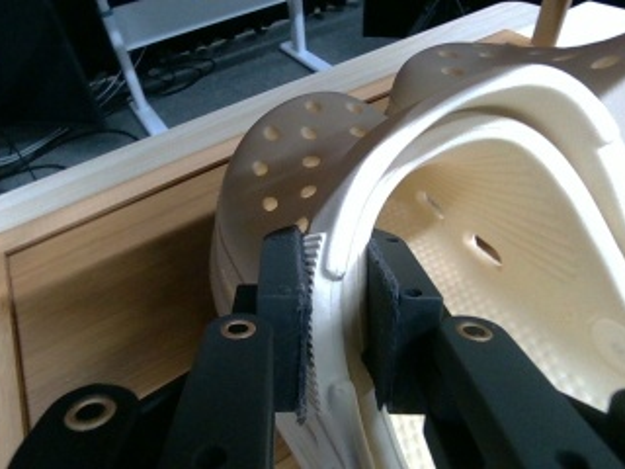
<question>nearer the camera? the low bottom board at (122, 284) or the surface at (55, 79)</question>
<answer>The low bottom board at (122, 284), it seems.</answer>
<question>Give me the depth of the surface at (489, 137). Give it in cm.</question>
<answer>The depth is 12.4cm.</answer>
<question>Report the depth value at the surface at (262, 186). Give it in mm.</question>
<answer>About 174mm.</answer>
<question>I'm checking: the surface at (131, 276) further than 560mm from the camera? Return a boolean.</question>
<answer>false</answer>
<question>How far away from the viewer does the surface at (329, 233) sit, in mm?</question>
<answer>93mm.</answer>
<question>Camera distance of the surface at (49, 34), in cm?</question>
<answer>About 126.9cm from the camera.</answer>
